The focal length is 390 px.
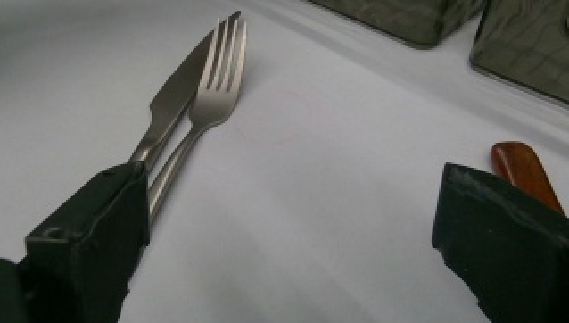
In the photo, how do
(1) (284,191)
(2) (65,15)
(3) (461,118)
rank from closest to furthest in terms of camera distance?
1. (1) (284,191)
2. (3) (461,118)
3. (2) (65,15)

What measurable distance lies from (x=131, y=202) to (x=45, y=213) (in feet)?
0.367

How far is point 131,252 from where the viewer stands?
0.080m

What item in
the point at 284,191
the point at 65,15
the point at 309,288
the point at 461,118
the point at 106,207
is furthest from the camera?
the point at 65,15

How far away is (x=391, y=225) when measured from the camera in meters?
0.150

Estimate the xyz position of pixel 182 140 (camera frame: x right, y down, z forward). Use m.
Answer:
(-0.049, -0.010, 0.184)

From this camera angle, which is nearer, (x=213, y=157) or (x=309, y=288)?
(x=309, y=288)

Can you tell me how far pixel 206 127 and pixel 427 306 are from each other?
0.122 m

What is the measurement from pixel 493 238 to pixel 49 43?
0.967 ft

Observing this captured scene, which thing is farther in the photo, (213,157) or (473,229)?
(213,157)

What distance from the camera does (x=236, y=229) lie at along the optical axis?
15.3 centimetres

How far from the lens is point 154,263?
0.145 metres

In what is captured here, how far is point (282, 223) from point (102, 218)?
0.094 meters

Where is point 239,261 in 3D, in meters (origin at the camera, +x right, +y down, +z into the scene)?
(-0.017, 0.037, 0.144)

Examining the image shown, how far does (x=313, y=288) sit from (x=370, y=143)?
7.3 cm

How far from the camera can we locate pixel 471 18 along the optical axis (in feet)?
0.773

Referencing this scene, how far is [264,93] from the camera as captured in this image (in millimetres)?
206

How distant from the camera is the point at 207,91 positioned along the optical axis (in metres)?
0.204

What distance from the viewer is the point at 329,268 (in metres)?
0.140

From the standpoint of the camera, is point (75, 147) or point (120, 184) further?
point (75, 147)

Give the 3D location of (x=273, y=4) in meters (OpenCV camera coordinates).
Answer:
(-0.008, -0.109, 0.268)

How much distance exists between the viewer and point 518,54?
0.187 m

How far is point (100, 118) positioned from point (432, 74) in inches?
6.99
